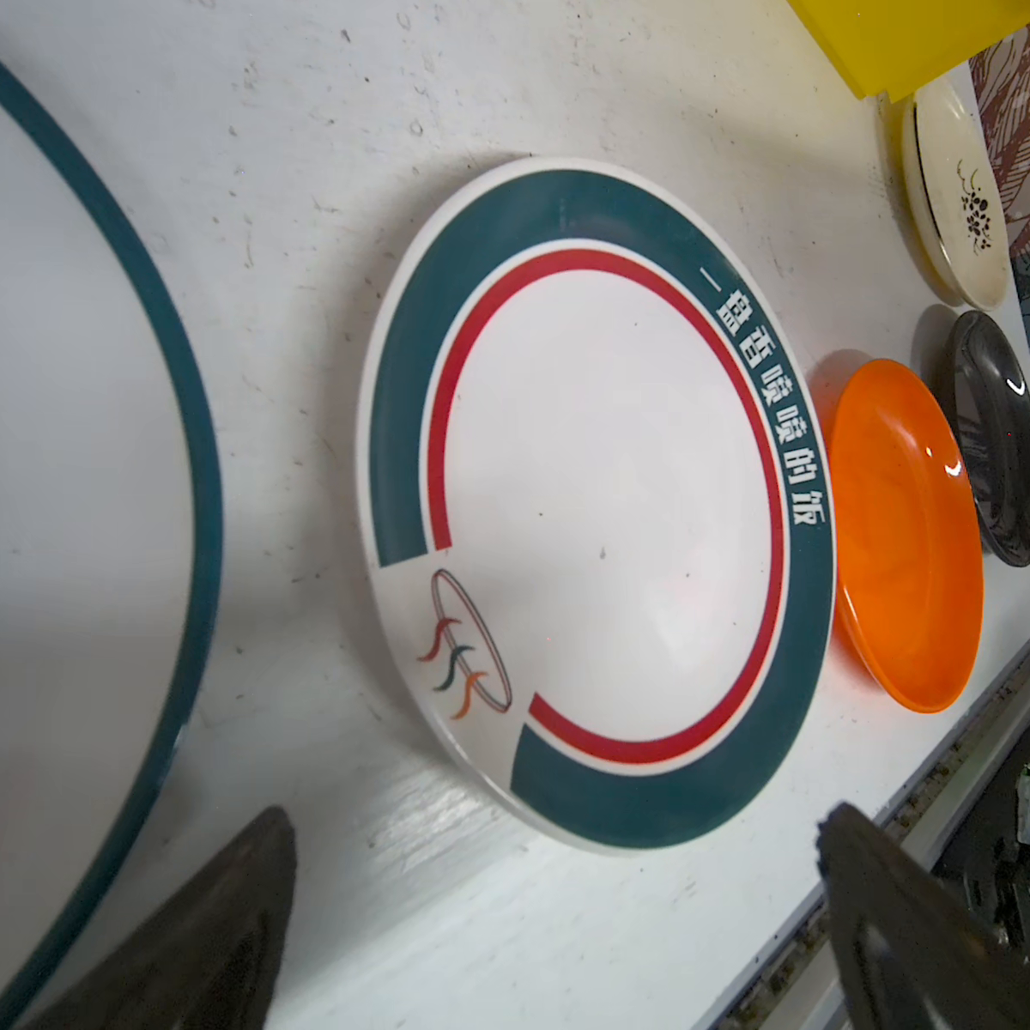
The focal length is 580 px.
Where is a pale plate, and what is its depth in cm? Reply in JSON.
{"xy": [595, 505], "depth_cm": 17.5}
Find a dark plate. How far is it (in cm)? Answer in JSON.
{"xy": [990, 398], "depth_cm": 37.7}
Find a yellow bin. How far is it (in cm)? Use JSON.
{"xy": [893, 45], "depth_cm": 30.6}
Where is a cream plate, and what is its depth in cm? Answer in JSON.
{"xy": [955, 209], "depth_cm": 41.5}
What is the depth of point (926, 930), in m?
0.07
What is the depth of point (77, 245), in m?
0.10
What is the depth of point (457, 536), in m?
0.14
